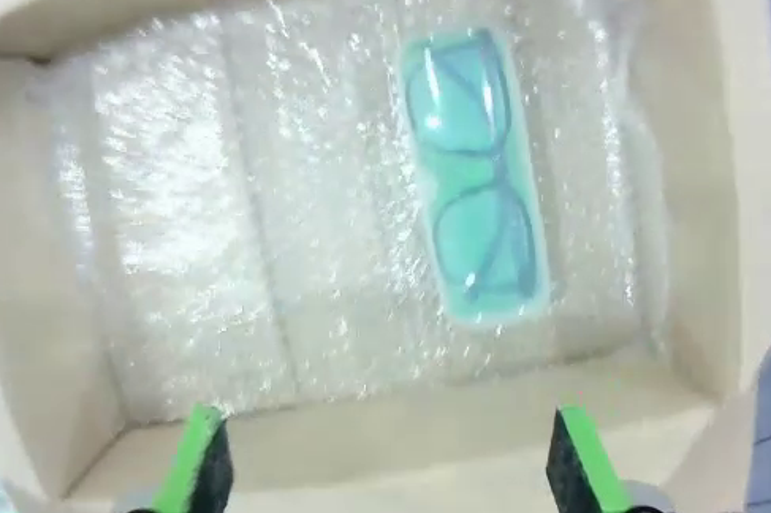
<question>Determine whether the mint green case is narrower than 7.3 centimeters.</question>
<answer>yes</answer>
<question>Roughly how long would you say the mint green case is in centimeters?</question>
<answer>15.2</answer>
